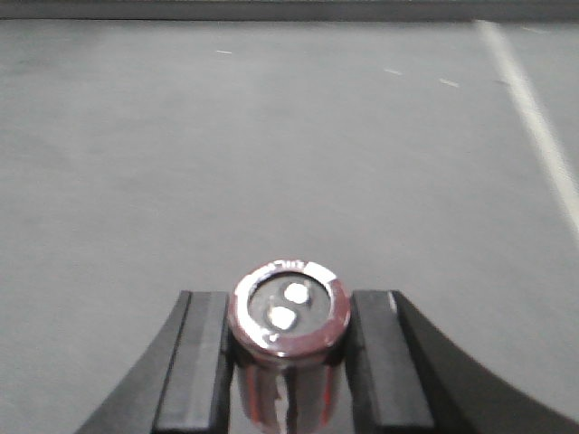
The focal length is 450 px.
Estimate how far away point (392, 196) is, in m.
0.592
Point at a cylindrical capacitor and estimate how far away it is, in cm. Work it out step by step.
Position in the image: (288, 316)
Edge pixels: (238, 346), (337, 346)
Size in the image = 337 - 238 = 99 px
True size: about 2.1 cm
Distance from the camera = focal length * true size / size in the image = 450 * 2.1 / 99 = 9.5 cm
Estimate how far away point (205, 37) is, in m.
0.888
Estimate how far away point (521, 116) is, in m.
0.640
